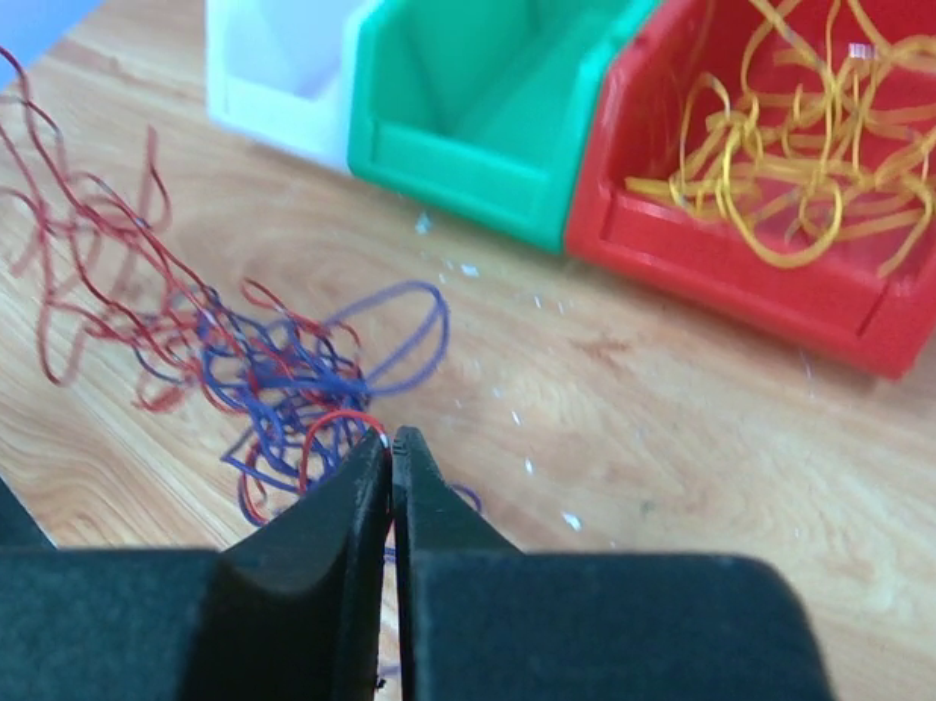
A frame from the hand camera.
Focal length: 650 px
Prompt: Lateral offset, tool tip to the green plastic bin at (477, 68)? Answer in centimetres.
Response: right: 3.5 cm

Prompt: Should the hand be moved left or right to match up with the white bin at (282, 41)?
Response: left

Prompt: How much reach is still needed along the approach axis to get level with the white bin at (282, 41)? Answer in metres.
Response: ~0.313 m

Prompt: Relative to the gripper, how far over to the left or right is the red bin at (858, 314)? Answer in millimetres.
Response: right: 139 mm

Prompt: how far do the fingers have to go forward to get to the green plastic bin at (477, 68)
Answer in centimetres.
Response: ~25.9 cm

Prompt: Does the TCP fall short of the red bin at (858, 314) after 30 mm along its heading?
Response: yes

